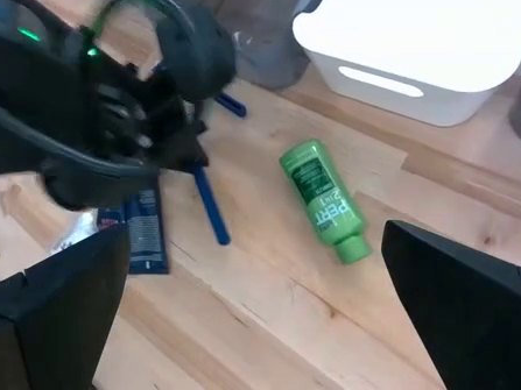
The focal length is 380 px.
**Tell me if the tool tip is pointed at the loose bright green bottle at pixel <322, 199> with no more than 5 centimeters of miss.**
No.

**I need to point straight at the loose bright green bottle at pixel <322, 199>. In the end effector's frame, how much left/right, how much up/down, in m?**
You'd move 0.058 meters to the right and 0.060 meters down.

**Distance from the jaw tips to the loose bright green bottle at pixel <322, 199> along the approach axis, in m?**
That'd be 0.167 meters.

